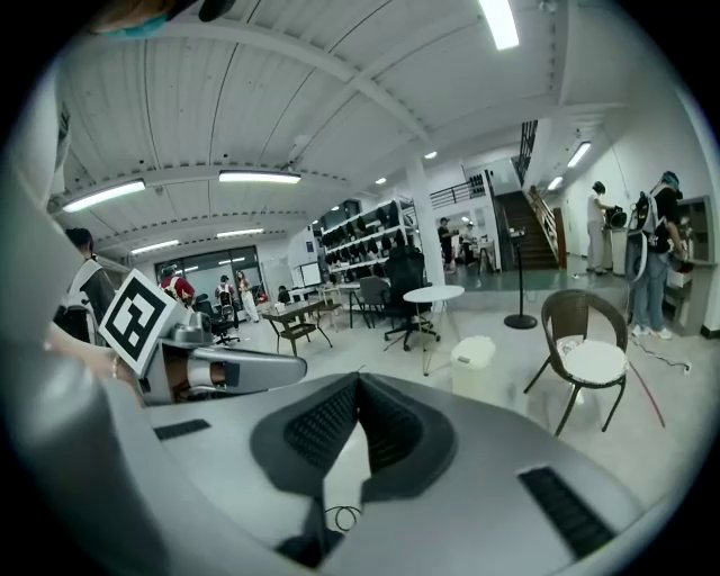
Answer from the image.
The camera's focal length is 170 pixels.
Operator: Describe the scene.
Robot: A fisheye view from a gripper shows a large white room with chairs, tables and shelves. Several people are standing around, some wearing harnesses or backpacks. A staircase with railings is at the back right.
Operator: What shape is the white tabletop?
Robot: Round
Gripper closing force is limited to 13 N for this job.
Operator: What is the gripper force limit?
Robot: 13 N
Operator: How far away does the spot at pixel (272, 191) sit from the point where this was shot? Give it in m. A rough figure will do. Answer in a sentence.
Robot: The z-distance from the camera to the spot at pixel (272, 191) is 3.1 m.
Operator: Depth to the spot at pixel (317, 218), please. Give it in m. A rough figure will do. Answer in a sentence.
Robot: The camera sees the spot at pixel (317, 218) at a depth of 4.7 m.
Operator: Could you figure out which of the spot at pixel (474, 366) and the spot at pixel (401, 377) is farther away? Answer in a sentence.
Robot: Comparing the spot at pixel (474, 366) with the spot at pixel (401, 377), the object at greater depth is the spot at pixel (401, 377).
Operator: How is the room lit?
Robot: Bright overhead strip lights
